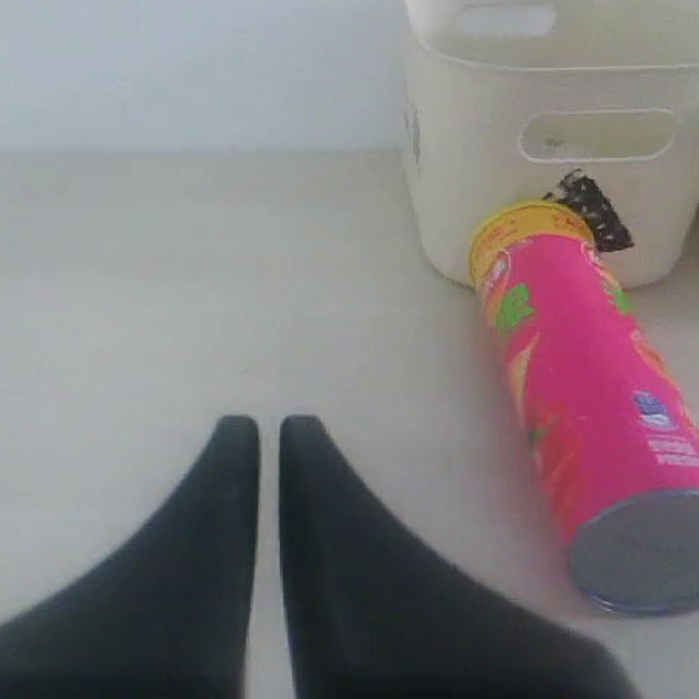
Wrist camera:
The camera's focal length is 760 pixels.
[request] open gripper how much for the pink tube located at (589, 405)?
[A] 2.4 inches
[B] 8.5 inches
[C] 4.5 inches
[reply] [A] 2.4 inches
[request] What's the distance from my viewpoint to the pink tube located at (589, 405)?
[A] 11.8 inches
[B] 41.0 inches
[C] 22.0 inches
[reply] [A] 11.8 inches
